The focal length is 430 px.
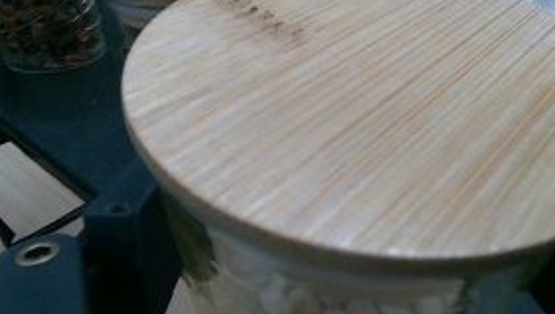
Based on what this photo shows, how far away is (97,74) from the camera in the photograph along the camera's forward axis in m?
0.281

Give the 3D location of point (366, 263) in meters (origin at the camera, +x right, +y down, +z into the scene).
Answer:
(0.009, 0.011, 0.043)

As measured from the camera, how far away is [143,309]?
0.075 metres

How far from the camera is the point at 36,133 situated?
0.226 metres

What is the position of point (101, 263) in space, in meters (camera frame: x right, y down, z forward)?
(-0.028, 0.017, 0.072)

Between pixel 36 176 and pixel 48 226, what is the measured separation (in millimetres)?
100

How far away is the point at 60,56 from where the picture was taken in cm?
28.1

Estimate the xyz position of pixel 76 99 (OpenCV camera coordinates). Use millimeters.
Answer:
(-116, -34, 254)

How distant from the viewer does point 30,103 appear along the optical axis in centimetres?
25.1

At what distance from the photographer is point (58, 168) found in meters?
0.207

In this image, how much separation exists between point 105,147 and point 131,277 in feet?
0.520

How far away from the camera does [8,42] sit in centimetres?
27.4

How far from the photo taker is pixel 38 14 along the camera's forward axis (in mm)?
265

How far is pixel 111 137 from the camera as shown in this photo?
223mm
